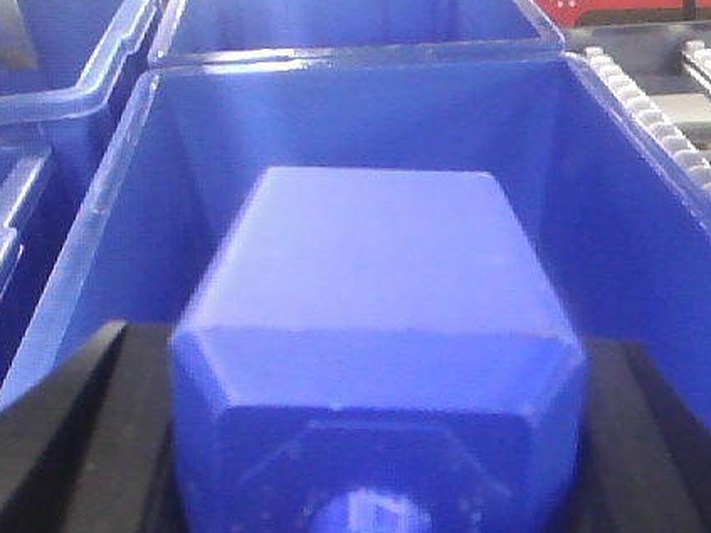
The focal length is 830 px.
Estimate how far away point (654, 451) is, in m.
0.09
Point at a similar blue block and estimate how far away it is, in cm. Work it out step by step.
Pixel: (377, 352)
Edges: (176, 405), (581, 413)
Size in the image = √((581 - 176)² + (413 - 405)²) = 405 px
True size ≈ 4.1 cm
Distance = focal length · true size / size in the image = 830 · 4.1 / 405 = 8.4 cm
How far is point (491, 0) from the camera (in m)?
0.86
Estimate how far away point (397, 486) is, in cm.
7.7
